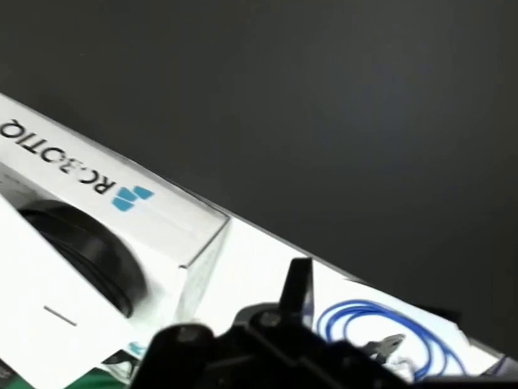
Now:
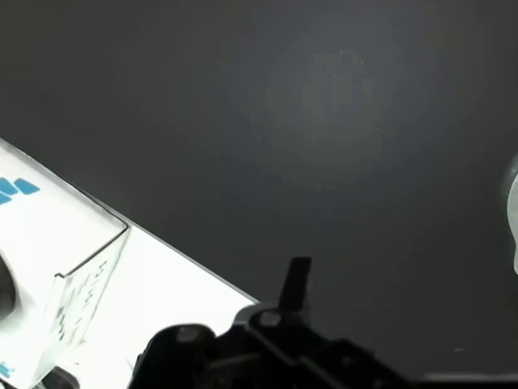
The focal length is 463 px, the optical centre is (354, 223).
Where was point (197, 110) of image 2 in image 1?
[287, 110]
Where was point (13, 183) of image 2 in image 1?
[132, 190]
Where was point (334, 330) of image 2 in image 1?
[423, 296]
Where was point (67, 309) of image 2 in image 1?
[186, 295]
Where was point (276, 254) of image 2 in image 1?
[366, 232]
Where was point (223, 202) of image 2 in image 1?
[315, 190]
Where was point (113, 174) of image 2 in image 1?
[215, 174]
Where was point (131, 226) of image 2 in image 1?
[231, 217]
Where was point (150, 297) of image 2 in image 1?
[252, 278]
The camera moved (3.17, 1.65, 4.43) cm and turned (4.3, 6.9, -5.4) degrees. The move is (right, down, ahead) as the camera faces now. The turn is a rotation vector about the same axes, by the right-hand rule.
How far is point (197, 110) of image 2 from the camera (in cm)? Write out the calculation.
Same point in image 1: (287, 110)
Lens distortion: small
Corrected for the turn = (287, 110) rotated by (-4.3, -6.9, 5.4) degrees = (240, 136)
Disparity in x = 240 − 197 = 43 px
Pixels from centre = 240 − 354 = -114 px
Depth = (focal length × move right − pixels from centre × move ahead) / disparity = (463 × 3.17 − (-114) × 4.43) / 43 = (1467.71 − (-505.02)) / 43 = 1972.73 / 43 = 45.9 cm
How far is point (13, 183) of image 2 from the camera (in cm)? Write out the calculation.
Same point in image 1: (132, 190)
Lens distortion: small
Corrected for the turn = (132, 190) rotated by (-4.3, -6.9, 5.4) degrees = (63, 199)
Disparity in x = 63 − 13 = 50 px
Pixels from centre = 63 − 354 = -291 px
Depth = (focal length × move right − pixels from centre × move ahead) / disparity = (463 × 3.17 − (-291) × 4.43) / 50 = (1467.71 − (-1289.13)) / 50 = 2756.84 / 50 = 55.1 cm
